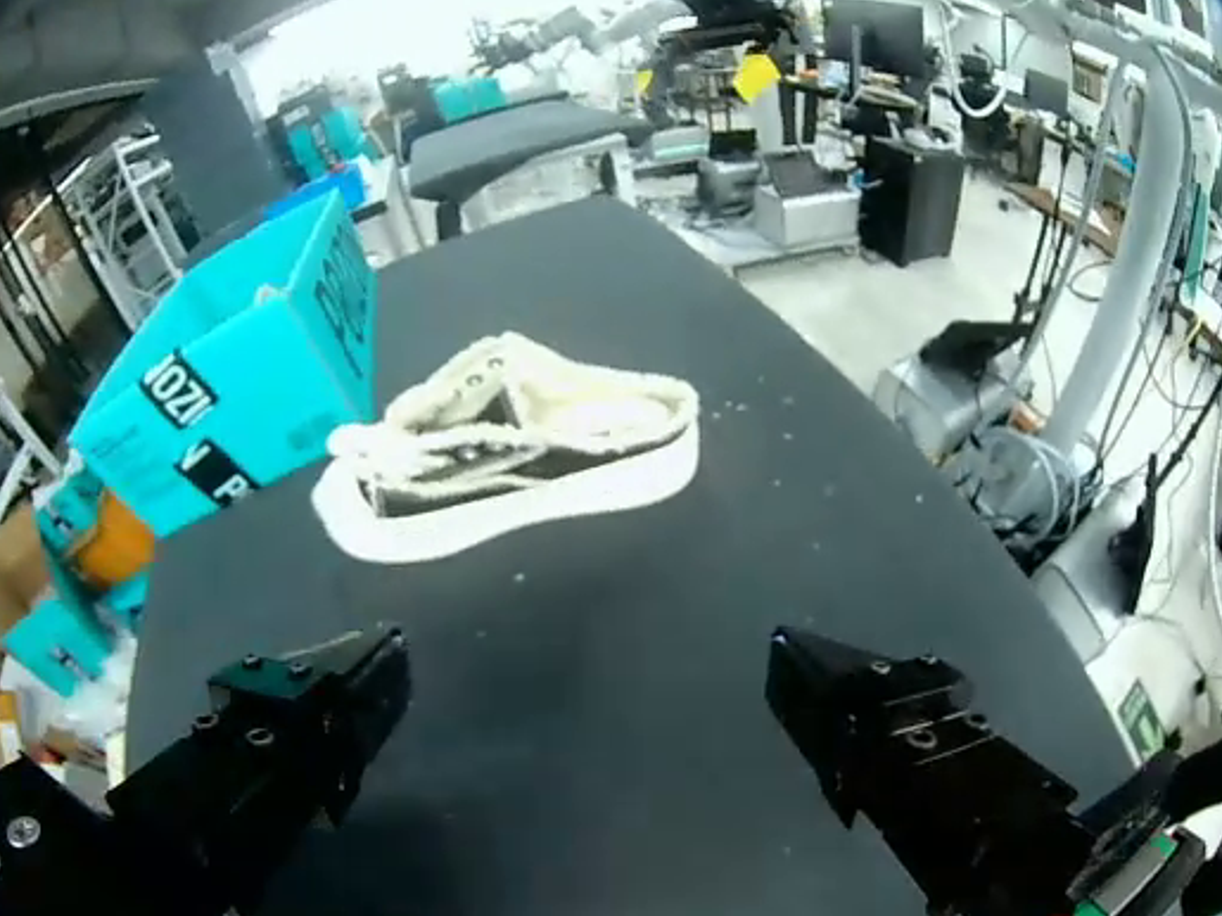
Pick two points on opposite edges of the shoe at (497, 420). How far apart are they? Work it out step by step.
Actual span ~ 11.8 cm
Endpoints: (478, 342), (524, 524)
Span in the image = sqrt((524 - 478)**2 + (524 - 342)**2) = 188 px
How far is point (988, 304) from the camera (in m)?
1.53
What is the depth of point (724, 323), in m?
0.44
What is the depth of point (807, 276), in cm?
178.9
